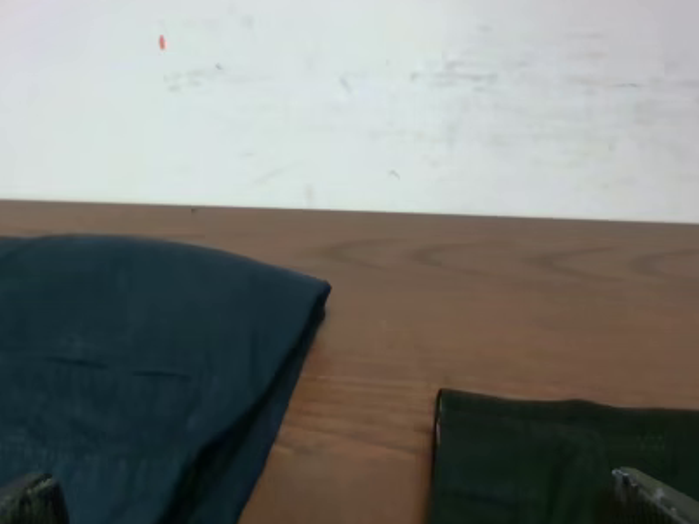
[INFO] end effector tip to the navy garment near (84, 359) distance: 26 centimeters
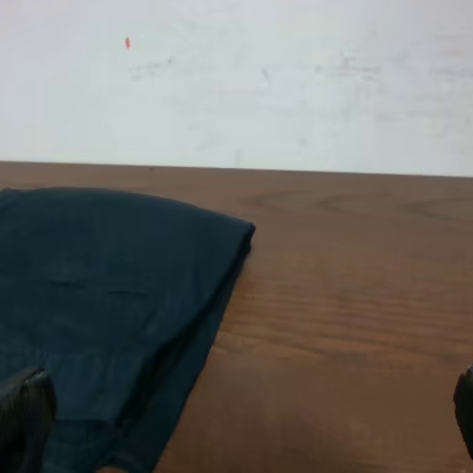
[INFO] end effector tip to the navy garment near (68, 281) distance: 26 centimeters
